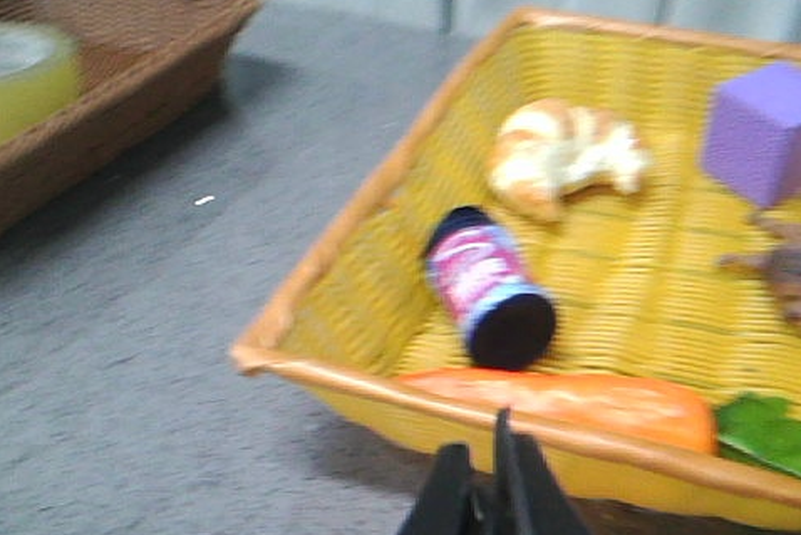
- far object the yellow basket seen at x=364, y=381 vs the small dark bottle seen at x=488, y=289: The small dark bottle.
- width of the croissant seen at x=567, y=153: 4 in.
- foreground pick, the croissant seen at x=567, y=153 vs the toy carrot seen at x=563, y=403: The toy carrot.
